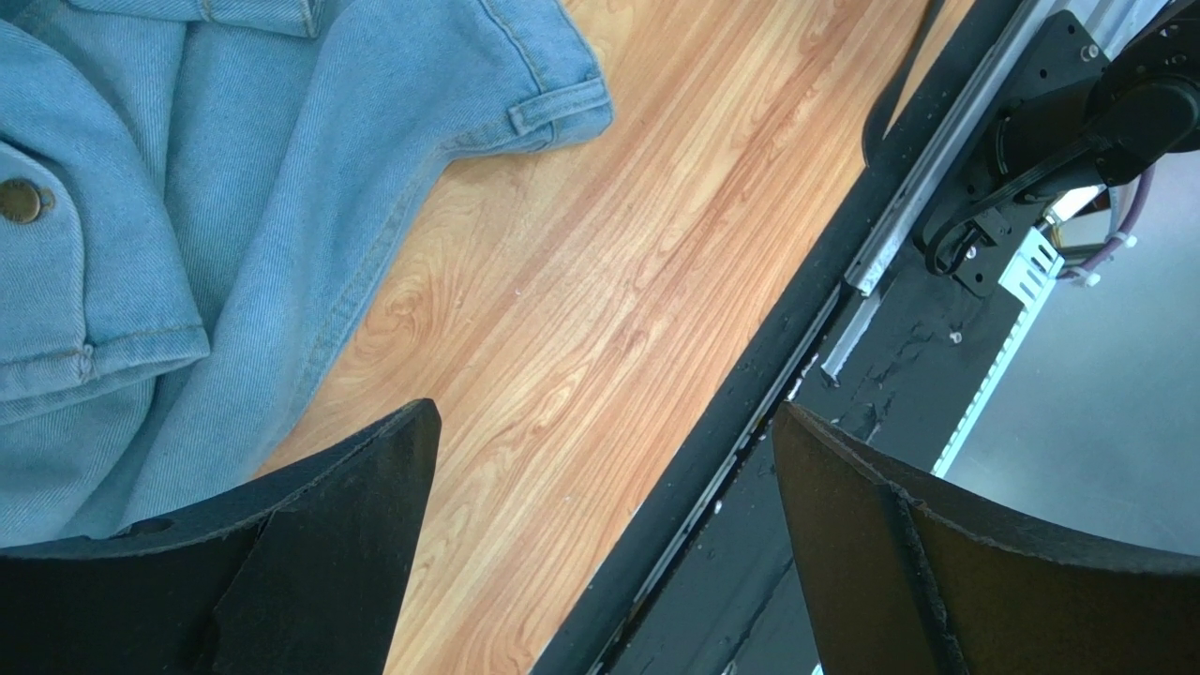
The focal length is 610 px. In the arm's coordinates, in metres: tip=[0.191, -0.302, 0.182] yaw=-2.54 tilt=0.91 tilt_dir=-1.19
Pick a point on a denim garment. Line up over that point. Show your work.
Denim garment: at (235, 132)
Going straight down, the gripper lands at: (514, 380)
Error right in the image ~ -0.124 m
Error up in the image ~ 0.107 m
Image right, in the arm's axes = (cos(yaw), sin(yaw)) = (cos(-2.54), sin(-2.54)) = (-0.824, -0.566)
Image up, in the arm's axes = (-sin(yaw), cos(yaw)) = (0.566, -0.824)
Move = error right * image right + error up * image up = -0.124 * (-0.824, -0.566) + 0.107 * (0.566, -0.824) = (0.163, -0.018) m
New position = tip + move = (0.191, -0.302) + (0.163, -0.018) = (0.354, -0.320) m
Length of the move = sqrt(0.163**2 + (-0.018)**2) = 0.164 m
Lined up before moving (within 0.02 m)? 0.164 >= 0.02, so no
